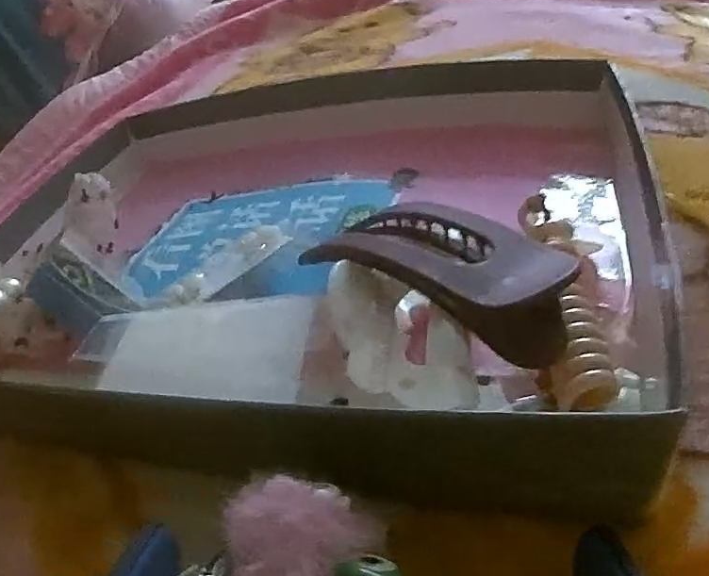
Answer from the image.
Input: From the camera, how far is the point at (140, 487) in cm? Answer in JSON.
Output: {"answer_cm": 15.7}
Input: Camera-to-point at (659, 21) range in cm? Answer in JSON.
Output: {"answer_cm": 42.4}
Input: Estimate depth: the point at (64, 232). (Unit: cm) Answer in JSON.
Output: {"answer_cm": 21.9}
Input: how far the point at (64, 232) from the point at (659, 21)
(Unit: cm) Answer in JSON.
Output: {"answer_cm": 48.7}
